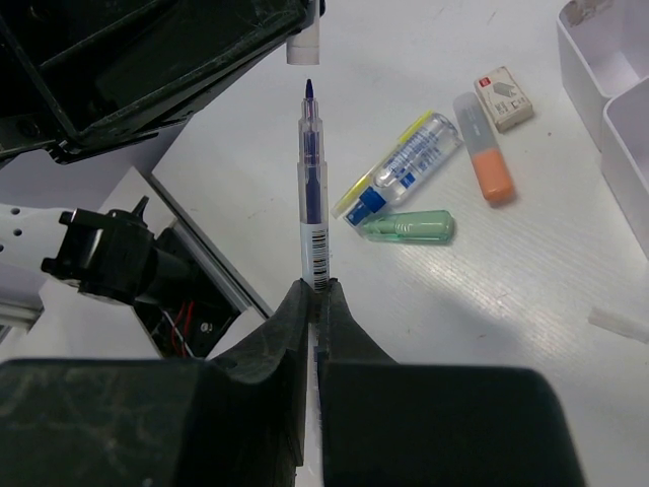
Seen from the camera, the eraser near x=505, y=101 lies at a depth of 13.6 inches.
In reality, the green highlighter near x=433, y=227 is 1.0 inches wide.
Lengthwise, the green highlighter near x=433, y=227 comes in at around 3.4 inches.
